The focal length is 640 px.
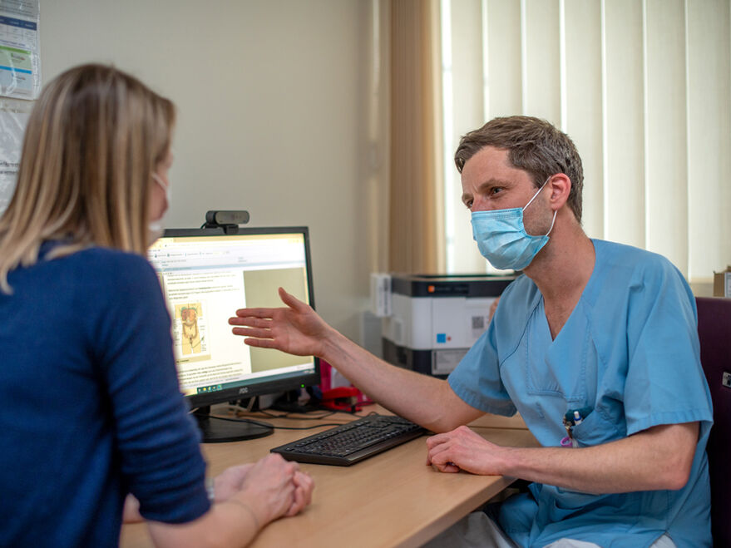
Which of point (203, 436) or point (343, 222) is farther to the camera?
point (343, 222)

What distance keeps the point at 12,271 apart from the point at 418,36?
203cm

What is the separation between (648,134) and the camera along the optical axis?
2.22m

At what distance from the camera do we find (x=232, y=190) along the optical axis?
6.07 feet

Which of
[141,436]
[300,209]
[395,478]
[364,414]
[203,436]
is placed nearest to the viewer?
[141,436]

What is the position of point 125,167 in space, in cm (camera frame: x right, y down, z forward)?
(-28, -12, 73)

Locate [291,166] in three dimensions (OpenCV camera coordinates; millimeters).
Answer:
(-239, -347, 2064)

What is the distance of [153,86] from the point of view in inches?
63.8

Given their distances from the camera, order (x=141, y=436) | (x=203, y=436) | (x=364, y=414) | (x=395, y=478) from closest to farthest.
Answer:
(x=141, y=436)
(x=395, y=478)
(x=203, y=436)
(x=364, y=414)

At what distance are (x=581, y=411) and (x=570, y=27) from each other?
159cm

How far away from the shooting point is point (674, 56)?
219cm

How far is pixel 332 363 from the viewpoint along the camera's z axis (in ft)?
4.88

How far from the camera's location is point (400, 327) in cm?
206

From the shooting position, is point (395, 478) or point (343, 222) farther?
point (343, 222)

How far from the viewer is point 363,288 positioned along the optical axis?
238 cm

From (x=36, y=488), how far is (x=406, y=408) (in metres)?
0.93

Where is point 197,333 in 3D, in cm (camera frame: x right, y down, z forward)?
(-38, 13, 142)

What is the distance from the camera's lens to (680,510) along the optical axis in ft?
3.96

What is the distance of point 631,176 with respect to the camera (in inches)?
88.5

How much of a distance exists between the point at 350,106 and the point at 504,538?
1593 mm

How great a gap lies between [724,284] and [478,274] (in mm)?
765

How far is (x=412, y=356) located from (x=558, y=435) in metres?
0.72

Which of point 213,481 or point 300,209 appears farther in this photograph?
point 300,209
